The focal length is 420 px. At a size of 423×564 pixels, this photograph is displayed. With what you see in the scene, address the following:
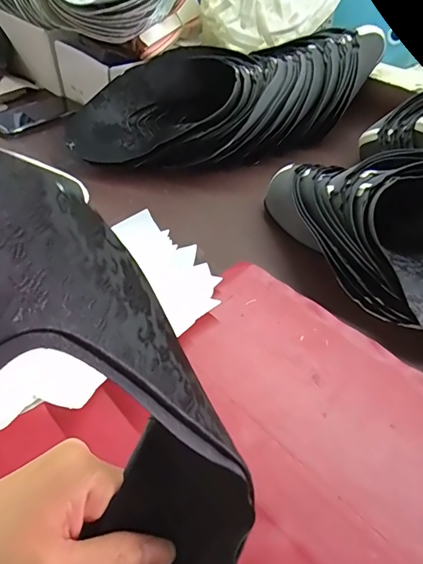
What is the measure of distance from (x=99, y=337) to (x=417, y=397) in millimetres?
270

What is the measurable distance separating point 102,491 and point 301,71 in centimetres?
57.6

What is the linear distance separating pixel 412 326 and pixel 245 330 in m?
0.165

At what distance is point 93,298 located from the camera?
14.1 centimetres

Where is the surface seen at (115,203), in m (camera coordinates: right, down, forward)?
(-0.121, -0.099, 0.533)

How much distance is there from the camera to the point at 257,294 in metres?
0.394

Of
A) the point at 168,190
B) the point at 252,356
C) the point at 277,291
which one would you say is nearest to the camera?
the point at 252,356

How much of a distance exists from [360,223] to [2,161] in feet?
1.208

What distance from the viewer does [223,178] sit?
0.576m

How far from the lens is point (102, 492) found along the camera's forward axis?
0.200 m

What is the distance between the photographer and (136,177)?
55.4 cm

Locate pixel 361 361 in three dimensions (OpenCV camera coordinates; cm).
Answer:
(12.1, 6.4, 34.1)

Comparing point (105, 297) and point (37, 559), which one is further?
point (37, 559)

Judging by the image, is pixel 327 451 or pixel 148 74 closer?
pixel 327 451

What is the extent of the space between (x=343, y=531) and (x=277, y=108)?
0.483 metres

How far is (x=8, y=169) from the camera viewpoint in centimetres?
11.4

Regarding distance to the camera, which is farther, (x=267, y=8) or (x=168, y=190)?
(x=267, y=8)

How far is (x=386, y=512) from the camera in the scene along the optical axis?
0.262 meters

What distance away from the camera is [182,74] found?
0.599 meters

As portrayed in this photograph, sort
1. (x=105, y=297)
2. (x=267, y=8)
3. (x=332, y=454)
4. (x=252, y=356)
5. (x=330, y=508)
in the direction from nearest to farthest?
(x=105, y=297)
(x=330, y=508)
(x=332, y=454)
(x=252, y=356)
(x=267, y=8)

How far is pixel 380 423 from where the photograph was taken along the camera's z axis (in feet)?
1.001

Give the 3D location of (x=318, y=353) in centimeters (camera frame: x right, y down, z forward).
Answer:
(8.8, 5.9, 34.8)

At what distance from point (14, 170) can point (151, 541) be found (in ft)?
0.588
